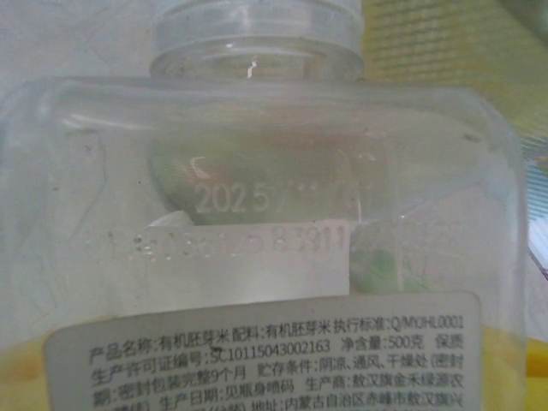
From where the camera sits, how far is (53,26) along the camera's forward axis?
0.321m

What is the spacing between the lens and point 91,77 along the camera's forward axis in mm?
318

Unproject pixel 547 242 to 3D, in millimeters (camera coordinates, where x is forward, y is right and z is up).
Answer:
(554, 462, -60)

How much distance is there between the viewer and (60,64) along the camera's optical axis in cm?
31.0

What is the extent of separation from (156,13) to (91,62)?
112 mm

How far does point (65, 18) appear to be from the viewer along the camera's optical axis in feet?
1.081

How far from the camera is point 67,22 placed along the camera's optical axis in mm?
329

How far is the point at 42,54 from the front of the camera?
30.5 cm

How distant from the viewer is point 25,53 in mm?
299

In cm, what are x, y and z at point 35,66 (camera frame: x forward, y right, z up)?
(29.9, -21.0, 12.6)

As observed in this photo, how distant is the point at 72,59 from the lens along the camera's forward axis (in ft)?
1.039

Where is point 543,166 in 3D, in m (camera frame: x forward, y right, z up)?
(0.513, 0.421, 0.062)

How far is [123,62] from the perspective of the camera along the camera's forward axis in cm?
34.2
